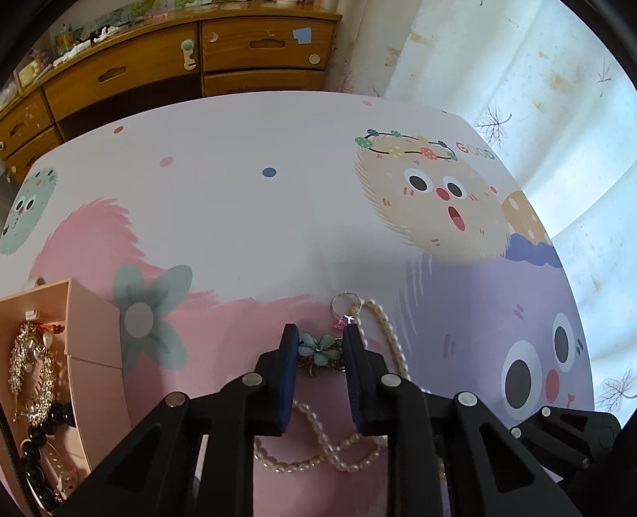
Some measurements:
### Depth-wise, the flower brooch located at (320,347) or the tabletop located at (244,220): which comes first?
the flower brooch

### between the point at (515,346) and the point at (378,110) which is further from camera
the point at (378,110)

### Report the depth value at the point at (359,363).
about 8.7 cm

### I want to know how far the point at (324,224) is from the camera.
about 16.6 cm

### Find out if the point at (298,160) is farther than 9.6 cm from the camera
yes

